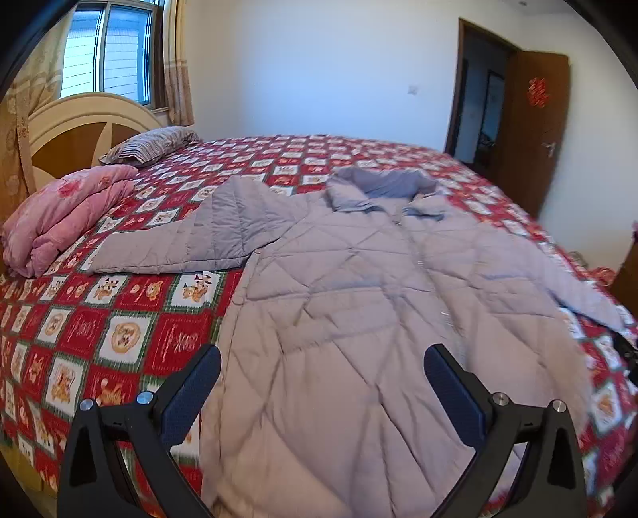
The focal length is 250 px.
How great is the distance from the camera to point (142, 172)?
83.0 cm

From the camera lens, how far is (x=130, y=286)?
30.9cm

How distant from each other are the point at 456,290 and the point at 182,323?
0.351 m

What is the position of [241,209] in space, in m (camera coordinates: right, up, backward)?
(-0.128, 0.103, -0.378)

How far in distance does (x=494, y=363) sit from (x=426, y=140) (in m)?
2.403

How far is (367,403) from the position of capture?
18.4 centimetres

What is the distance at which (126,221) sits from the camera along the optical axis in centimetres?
48.9

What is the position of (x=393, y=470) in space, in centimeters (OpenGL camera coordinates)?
(5.8, -15.7, -14.1)

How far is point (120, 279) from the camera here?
32.0 cm

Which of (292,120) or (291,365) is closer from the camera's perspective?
(291,365)

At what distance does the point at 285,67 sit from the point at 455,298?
85.25 inches

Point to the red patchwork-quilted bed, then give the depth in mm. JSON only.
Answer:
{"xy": [119, 318], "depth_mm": 260}

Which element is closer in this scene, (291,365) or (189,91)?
(291,365)

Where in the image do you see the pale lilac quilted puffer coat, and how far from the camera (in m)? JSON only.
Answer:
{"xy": [339, 299], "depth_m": 0.276}

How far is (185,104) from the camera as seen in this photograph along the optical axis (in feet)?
4.559

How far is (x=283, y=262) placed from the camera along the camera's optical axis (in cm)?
32.9

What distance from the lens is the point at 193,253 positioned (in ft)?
1.136

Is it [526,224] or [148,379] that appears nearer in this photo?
[148,379]

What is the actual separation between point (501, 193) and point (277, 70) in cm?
190.1
